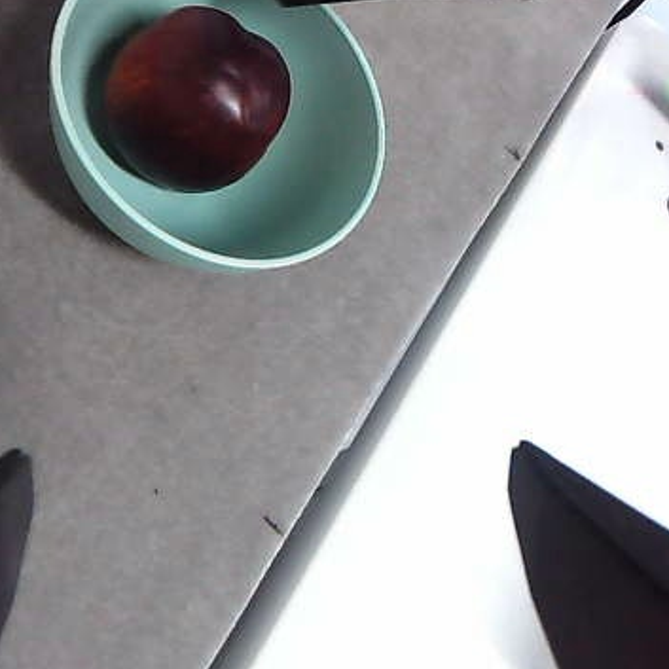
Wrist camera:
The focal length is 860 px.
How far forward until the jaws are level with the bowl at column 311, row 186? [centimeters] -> 20.6 centimeters
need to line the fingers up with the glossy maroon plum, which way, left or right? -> left
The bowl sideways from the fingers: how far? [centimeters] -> right by 1.3 centimeters
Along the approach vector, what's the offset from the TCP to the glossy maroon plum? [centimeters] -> 17.5 centimeters
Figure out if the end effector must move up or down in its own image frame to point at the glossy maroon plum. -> up
